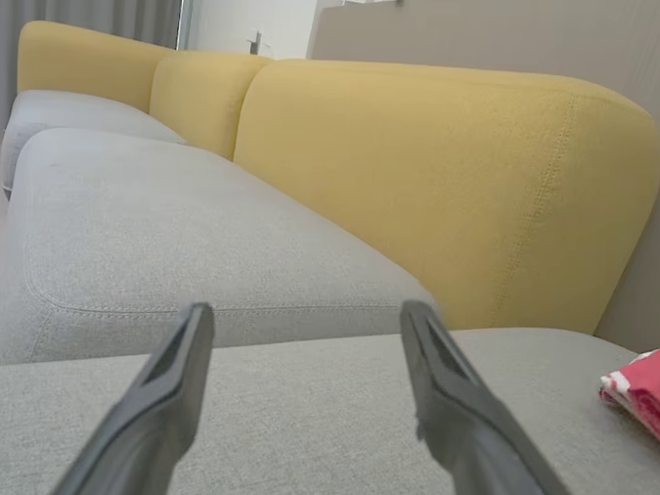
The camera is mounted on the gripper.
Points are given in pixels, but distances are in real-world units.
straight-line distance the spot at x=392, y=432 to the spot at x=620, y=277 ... 73.8 cm
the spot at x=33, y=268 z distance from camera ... 48.4 cm
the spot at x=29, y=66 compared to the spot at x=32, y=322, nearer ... the spot at x=32, y=322
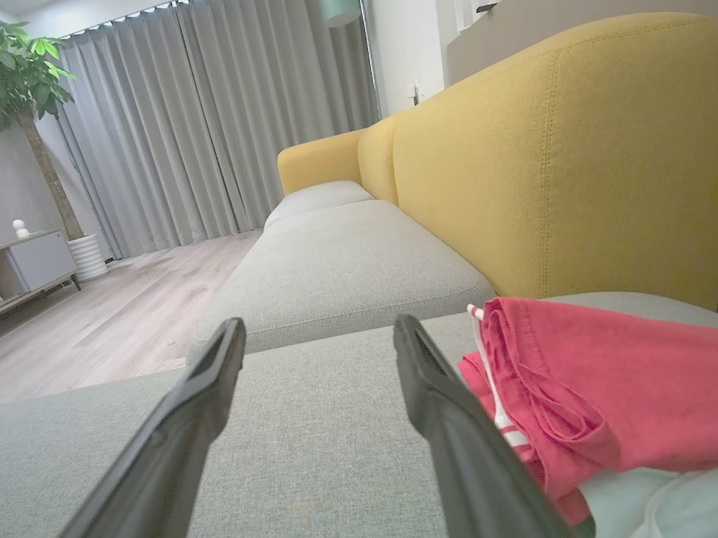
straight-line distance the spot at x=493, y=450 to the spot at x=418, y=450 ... 20.7 cm
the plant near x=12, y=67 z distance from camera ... 225.3 cm
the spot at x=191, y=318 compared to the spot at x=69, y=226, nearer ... the spot at x=191, y=318
